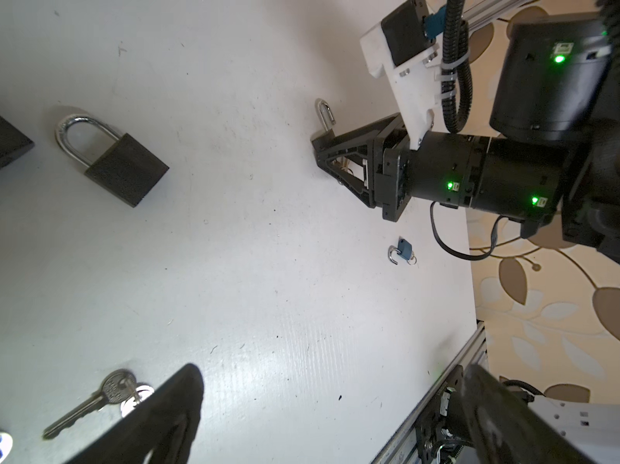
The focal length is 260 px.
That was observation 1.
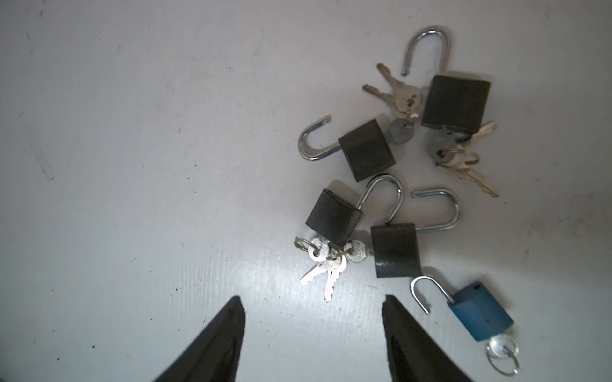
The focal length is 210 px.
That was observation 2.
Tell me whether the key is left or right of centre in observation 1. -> left
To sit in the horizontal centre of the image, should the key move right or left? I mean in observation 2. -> left
